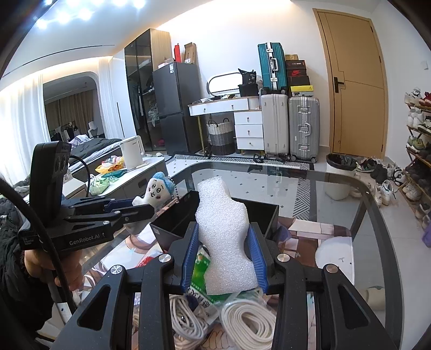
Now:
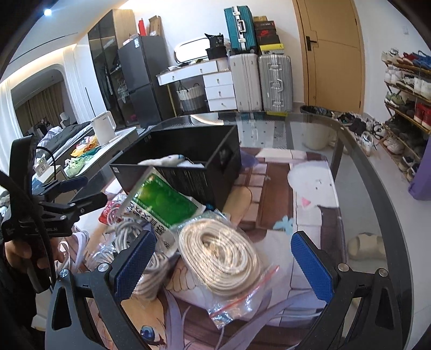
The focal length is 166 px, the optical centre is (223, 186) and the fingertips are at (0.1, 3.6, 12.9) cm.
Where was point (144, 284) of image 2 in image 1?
[186, 345]
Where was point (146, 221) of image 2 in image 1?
[193, 296]
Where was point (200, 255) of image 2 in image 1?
[239, 328]
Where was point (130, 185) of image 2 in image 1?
[167, 244]
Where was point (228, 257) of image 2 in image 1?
[260, 330]
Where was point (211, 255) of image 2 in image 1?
[247, 328]
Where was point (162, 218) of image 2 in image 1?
[208, 295]
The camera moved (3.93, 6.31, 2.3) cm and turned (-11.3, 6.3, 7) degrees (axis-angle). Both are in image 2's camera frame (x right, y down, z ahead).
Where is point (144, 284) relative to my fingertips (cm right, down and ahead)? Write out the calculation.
Same point in image 1: (186, 345)
Lens distortion: too large to triangulate
Depth ~ 12.1 cm
Right of the camera ~ -7.3 cm
Down from the camera ~ 9.1 cm
From the fingertips = (right, down, depth) - fingertips = (-7.3, 9.1, 12.1) - (0.1, 3.6, 12.9) = (-7.4, 5.5, -0.8) cm
Between the fingers? no
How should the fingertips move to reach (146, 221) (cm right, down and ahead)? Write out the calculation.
Same point in image 1: (193, 296)
Lens distortion: too large to triangulate
Depth ~ 15.1 cm
Right of the camera ~ -7.8 cm
Down from the camera ~ 3.5 cm
From the fingertips = (right, down, depth) - fingertips = (-7.8, 3.5, 15.1) - (0.1, 3.6, 12.9) = (-7.9, -0.1, 2.2) cm
Between the fingers? no
